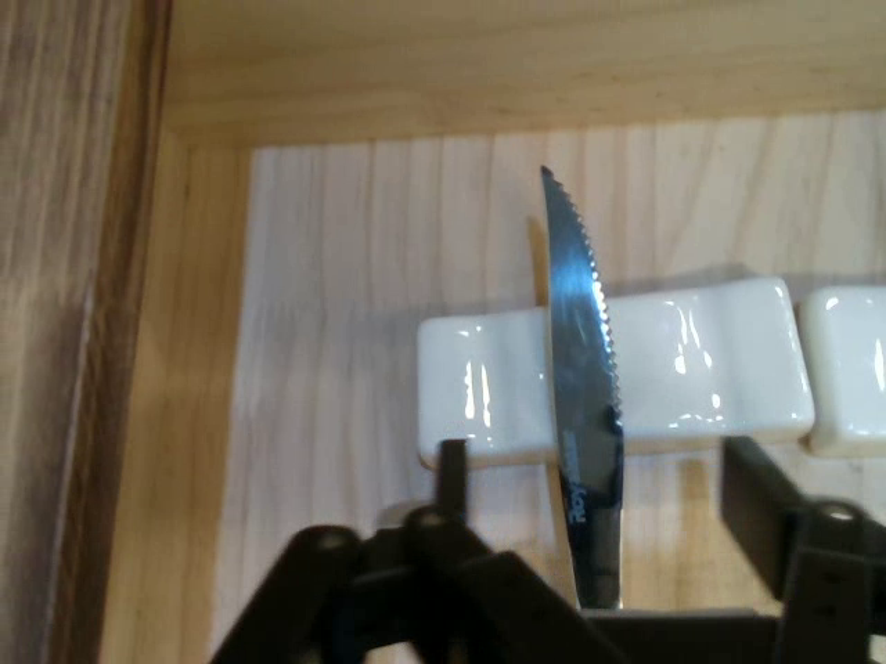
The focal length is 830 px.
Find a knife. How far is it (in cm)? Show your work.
Position in the image: (583, 360)
Endpoints: (552, 390), (617, 384)
Size in the image = √((617 − 552)² + (390 − 384)²) = 65 px
Physical size ≈ 1.8 cm
Depth = focal length × physical size ÷ size in the image = 830 × 1.8 ÷ 65 = 23.0 cm
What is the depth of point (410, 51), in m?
0.24
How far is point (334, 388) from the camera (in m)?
0.28
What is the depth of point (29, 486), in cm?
15.9
